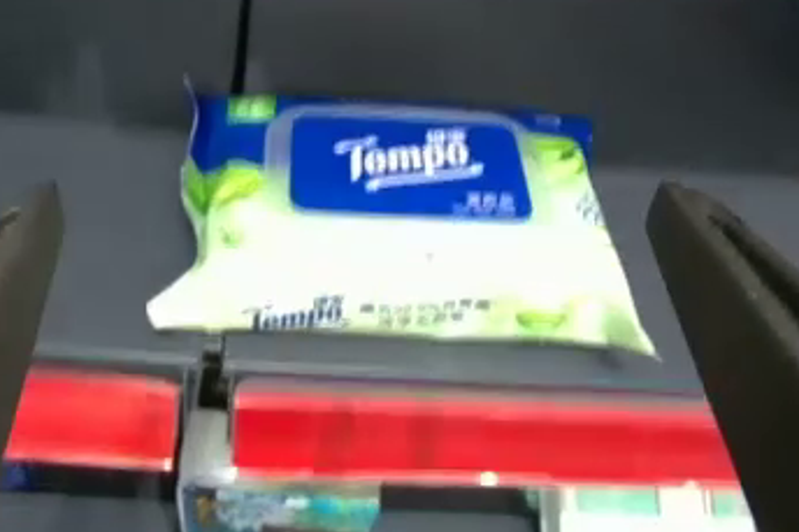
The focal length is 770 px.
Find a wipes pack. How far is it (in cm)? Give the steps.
Pixel: (400, 221)
Endpoints: (186, 210), (606, 231)
Span in the image = √((606 - 186)² + (231 - 210)²) = 421 px
Actual span ≈ 17.4 cm
Depth = focal length · actual span / span in the image = 770 · 17.4 / 421 = 31.8 cm
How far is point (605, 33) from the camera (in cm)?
48.5
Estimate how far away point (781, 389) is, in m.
0.09
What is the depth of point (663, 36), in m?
0.49
